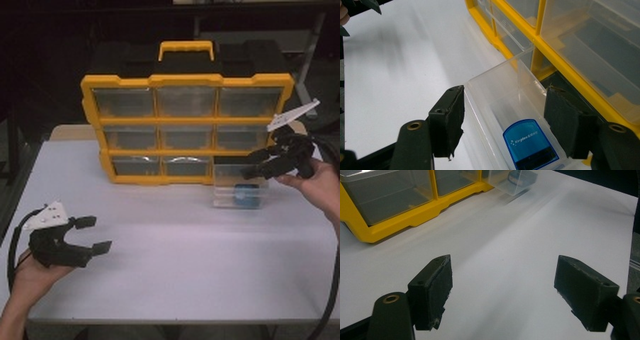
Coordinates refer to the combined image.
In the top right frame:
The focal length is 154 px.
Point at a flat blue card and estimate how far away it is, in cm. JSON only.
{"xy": [529, 143], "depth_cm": 18.3}
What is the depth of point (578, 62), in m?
0.133
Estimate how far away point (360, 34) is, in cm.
43.1
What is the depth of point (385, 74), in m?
0.344
